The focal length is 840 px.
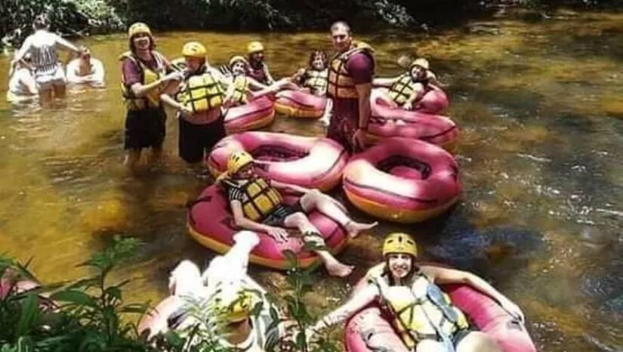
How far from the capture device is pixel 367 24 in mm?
16016

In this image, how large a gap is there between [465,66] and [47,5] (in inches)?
260

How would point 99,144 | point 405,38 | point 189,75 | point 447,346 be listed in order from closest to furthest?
point 447,346 < point 189,75 < point 99,144 < point 405,38

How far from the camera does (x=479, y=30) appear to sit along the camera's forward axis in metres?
15.1

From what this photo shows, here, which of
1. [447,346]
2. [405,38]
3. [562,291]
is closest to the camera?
[447,346]

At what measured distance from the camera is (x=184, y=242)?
19.6 ft

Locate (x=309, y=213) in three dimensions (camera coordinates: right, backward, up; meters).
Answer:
(-0.01, -5.73, -0.25)

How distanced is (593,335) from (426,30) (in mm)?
11240

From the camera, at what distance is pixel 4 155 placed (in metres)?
7.65

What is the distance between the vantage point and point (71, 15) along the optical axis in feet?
44.6

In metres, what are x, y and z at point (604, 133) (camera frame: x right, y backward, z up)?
(2.92, -8.37, 0.42)

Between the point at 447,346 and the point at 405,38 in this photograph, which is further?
the point at 405,38

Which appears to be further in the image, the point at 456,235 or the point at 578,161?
the point at 578,161

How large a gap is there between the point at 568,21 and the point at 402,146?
10230 millimetres

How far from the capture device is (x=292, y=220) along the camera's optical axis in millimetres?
5551

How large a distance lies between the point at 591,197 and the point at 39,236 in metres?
4.27

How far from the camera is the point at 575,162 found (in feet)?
24.7

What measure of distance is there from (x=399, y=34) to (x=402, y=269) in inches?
434

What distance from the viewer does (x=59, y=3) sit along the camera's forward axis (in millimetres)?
13453

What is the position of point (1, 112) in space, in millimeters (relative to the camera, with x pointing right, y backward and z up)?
(-3328, -9031, 686)

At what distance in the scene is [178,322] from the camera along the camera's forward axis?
381 centimetres

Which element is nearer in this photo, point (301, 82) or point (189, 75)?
point (189, 75)

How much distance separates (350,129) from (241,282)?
9.91 ft
